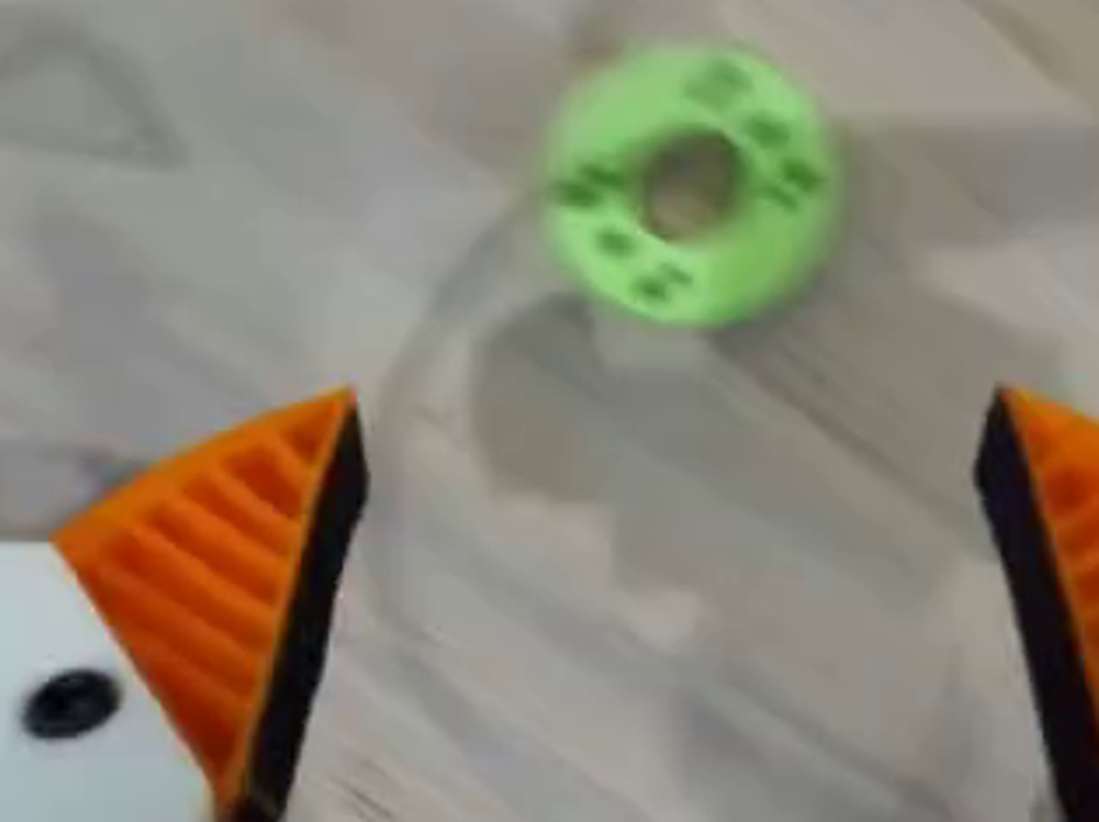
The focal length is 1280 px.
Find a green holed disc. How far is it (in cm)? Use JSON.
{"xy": [694, 176], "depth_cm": 41.4}
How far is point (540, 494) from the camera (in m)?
0.43
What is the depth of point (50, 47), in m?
0.41
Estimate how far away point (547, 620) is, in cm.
43.9
